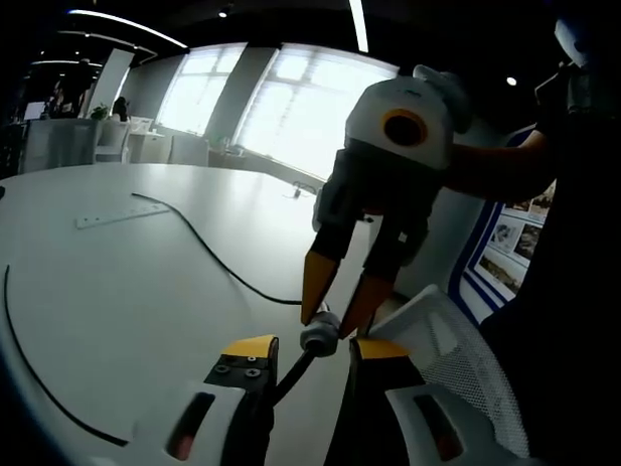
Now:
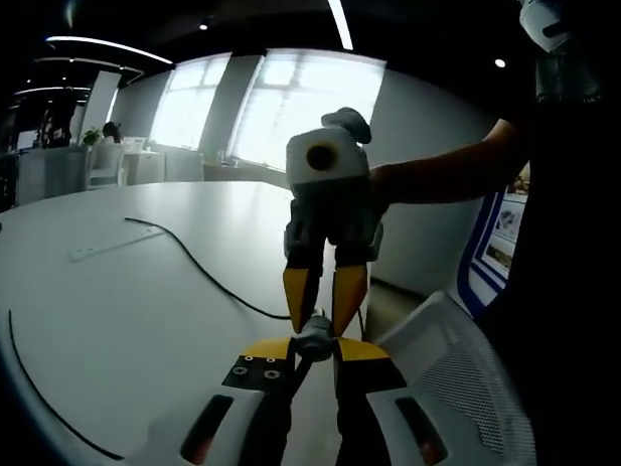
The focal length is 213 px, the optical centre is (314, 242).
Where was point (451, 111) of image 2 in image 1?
hidden
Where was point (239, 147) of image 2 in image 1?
[244, 137]
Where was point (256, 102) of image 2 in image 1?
[266, 94]
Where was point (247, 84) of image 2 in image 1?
[259, 75]
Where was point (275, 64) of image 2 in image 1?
[288, 59]
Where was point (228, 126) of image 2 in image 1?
[236, 115]
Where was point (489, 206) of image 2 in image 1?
[486, 218]
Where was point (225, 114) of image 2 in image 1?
[235, 103]
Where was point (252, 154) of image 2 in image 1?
[257, 145]
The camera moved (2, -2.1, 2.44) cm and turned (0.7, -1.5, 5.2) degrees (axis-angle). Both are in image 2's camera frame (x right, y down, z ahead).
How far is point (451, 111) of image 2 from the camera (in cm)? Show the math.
In image 1: hidden, so can't triangulate
Depth ≈ 172.7 cm
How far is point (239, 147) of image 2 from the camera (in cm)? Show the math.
In image 1: (244, 137)
Lens distortion: too large to triangulate
Depth ≈ 274.1 cm
